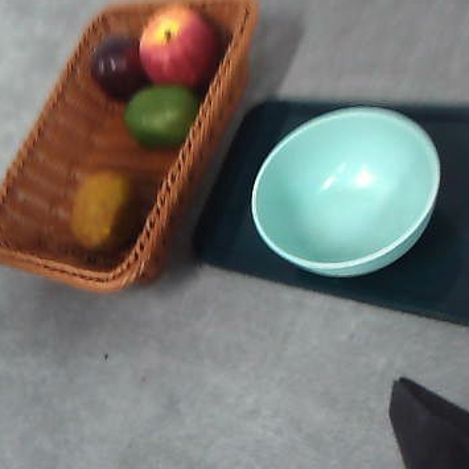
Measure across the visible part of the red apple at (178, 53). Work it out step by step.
Physical size ≈ 6.6 cm
Endpoints: (174, 84), (186, 7)
Size in the image = √((186 − 174)² + (84 − 7)²) = 78 px
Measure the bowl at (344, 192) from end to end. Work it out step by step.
Physical size ≈ 12.0 cm
Endpoints: (318, 273), (373, 107)
Size in the image = √((373 − 318)² + (273 − 107)²) = 175 px
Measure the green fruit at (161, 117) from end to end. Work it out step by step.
Physical size ≈ 5.2 cm
Endpoints: (161, 85), (161, 147)
Size in the image = 147 − 85 = 62 px
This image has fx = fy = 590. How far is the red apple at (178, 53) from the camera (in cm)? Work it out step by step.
Depth = focal length × physical size / size in the image = 590 × 6.6 / 78 = 49.9 cm
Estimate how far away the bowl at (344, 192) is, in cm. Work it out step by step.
Depth = focal length × physical size / size in the image = 590 × 12.0 / 175 = 40.5 cm
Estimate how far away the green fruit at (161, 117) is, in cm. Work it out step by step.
Depth = focal length × physical size / size in the image = 590 × 5.2 / 62 = 49.5 cm
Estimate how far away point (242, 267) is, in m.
0.46
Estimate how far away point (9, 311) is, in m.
0.56
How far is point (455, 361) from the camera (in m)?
0.36
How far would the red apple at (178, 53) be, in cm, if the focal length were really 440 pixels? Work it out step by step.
Depth = focal length × physical size / size in the image = 440 × 6.6 / 78 = 37.2 cm
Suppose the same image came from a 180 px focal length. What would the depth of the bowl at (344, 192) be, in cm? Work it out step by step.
Depth = focal length × physical size / size in the image = 180 × 12.0 / 175 = 12.3 cm
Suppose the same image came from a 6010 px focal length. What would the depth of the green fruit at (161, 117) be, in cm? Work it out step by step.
Depth = focal length × physical size / size in the image = 6010 × 5.2 / 62 = 504.1 cm
